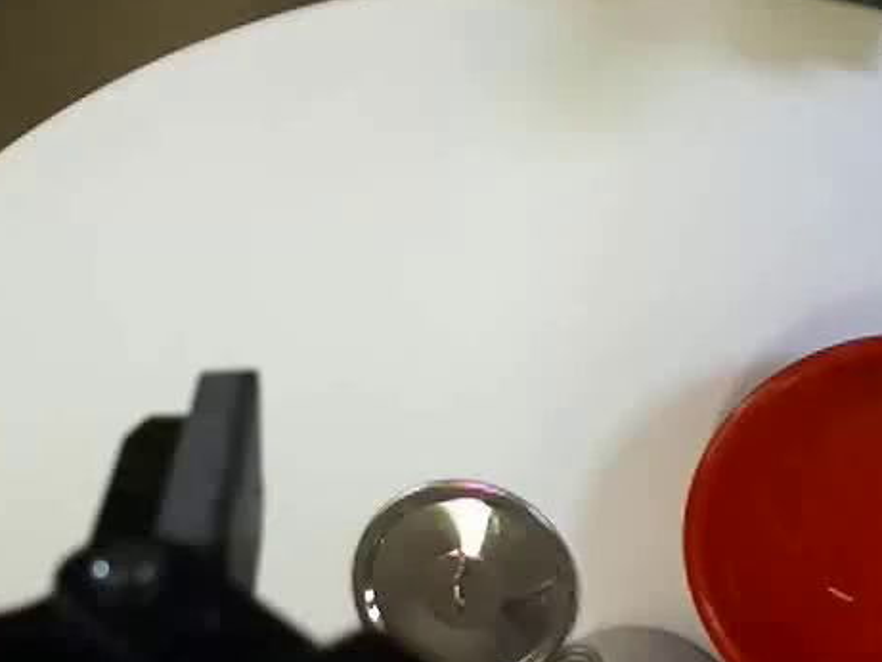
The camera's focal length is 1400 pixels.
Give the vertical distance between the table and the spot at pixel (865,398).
1.5 cm

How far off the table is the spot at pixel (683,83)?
0.0 cm

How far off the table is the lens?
56.9 cm

